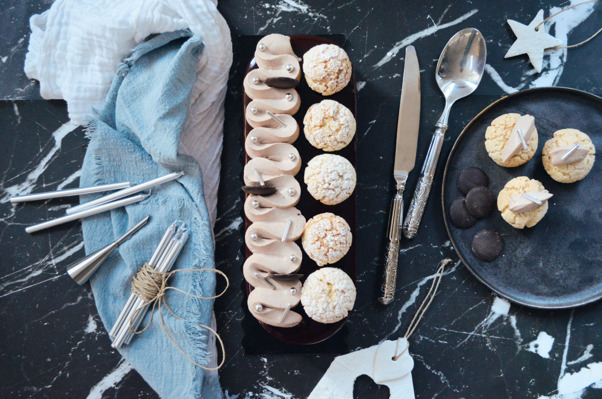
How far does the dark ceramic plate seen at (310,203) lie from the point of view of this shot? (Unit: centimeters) 34.8 cm
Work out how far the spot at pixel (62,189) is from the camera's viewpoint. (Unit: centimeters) 38.6 cm
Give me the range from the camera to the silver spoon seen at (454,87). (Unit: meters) 0.381 m
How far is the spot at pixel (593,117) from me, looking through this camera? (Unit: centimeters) 37.2 cm
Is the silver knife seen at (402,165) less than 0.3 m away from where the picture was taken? Nope
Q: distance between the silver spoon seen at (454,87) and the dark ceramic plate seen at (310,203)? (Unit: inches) 6.3 in
